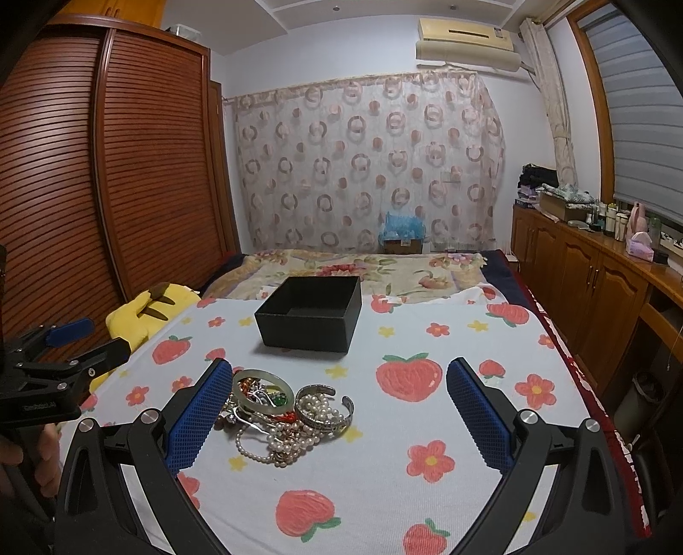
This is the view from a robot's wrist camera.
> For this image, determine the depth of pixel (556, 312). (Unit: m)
1.2
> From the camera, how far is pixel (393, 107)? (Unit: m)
1.7
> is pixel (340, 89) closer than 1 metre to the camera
No
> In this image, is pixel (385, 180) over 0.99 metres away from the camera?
Yes
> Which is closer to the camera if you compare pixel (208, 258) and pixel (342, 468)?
pixel (342, 468)
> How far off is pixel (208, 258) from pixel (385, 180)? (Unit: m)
1.5
